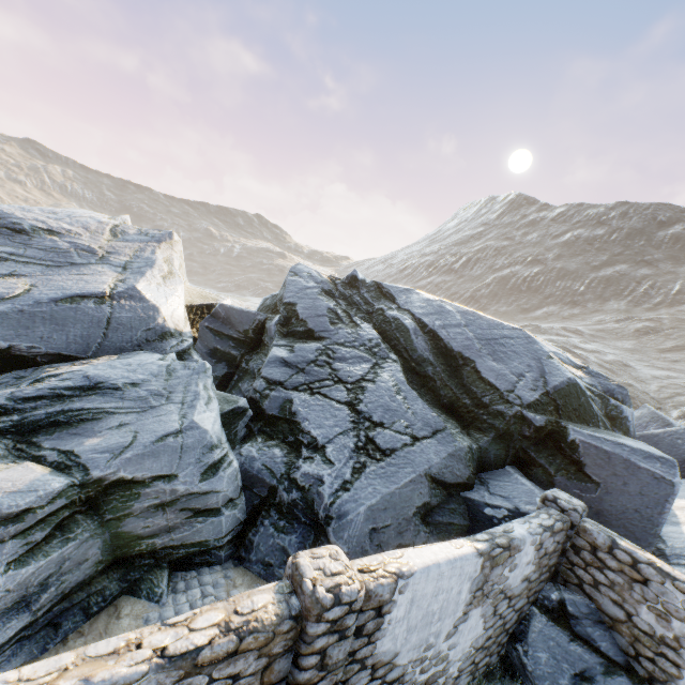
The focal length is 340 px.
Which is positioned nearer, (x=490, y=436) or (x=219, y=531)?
(x=219, y=531)

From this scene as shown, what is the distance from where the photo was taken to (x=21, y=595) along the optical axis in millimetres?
4871

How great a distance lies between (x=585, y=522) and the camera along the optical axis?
6.83 m

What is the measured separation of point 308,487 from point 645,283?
7931 cm

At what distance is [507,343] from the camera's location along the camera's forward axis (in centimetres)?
1197

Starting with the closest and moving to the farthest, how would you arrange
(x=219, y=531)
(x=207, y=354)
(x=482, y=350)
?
(x=219, y=531) < (x=482, y=350) < (x=207, y=354)

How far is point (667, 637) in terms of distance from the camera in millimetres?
5750

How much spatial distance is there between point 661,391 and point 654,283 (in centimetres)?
4419

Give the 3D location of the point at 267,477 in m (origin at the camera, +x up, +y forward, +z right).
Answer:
(-3.14, 7.94, -1.75)

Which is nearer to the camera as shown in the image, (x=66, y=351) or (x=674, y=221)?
(x=66, y=351)

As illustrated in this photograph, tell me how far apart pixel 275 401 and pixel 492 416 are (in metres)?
6.19

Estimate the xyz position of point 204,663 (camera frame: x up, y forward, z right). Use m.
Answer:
(-2.76, 2.95, -1.18)

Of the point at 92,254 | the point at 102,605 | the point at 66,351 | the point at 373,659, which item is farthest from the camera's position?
the point at 92,254

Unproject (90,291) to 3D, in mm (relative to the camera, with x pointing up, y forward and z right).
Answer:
(1472, 9914, -7296)

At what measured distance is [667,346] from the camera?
143 feet

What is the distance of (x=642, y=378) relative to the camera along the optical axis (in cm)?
3366

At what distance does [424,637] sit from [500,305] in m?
73.2

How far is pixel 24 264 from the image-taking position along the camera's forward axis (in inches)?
428

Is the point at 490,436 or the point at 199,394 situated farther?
the point at 490,436

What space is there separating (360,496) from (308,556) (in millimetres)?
3356

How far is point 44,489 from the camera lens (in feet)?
16.7

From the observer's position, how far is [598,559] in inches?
258

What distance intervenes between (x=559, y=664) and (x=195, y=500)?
7.28 m
